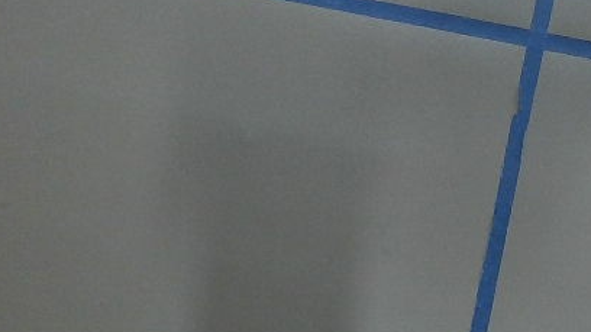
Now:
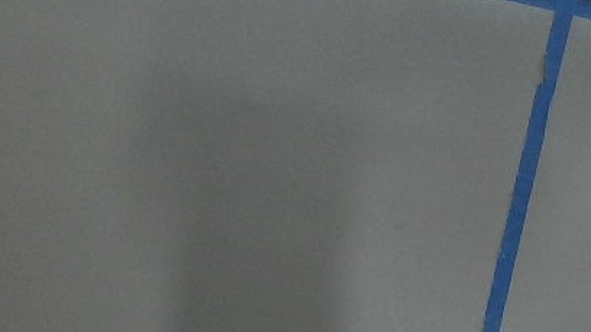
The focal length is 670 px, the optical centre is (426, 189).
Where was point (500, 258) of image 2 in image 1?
[483, 280]
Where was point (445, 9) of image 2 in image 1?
[424, 48]
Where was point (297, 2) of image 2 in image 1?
[287, 45]
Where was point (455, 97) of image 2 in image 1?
[436, 129]
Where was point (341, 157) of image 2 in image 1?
[330, 188]
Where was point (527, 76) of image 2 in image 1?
[503, 107]
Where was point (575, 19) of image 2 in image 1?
[546, 54]
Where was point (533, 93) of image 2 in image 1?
[509, 123]
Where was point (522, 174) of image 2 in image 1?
[501, 200]
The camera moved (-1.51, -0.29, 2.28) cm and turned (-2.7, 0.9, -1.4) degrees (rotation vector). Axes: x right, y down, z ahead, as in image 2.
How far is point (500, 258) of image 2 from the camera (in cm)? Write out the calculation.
Same point in image 1: (483, 280)
Lens distortion: small
Corrected for the turn = (483, 280) rotated by (2.7, -0.9, 1.4) degrees = (470, 249)
Disparity in x = 470 - 500 = -30 px
Pixels from centre = 470 - 426 = 44 px
Depth = (focal length * move right - pixels from centre * move ahead) / disparity = (670 * (-1.51) - 44 * 2.28) / (-30) = (-1011.7 - 100.32) / (-30) = -1112.02 / (-30) = 37.1 cm
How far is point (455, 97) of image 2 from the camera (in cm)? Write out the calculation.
Same point in image 1: (436, 129)
Lens distortion: small
Corrected for the turn = (436, 129) rotated by (2.7, -0.9, 1.4) degrees = (427, 97)
Disparity in x = 427 - 455 = -28 px
Pixels from centre = 427 - 426 = 1 px
Depth = (focal length * move right - pixels from centre * move ahead) / disparity = (670 * (-1.51) - 1 * 2.28) / (-28) = (-1011.7 - 2.28) / (-28) = -1013.98 / (-28) = 36.2 cm
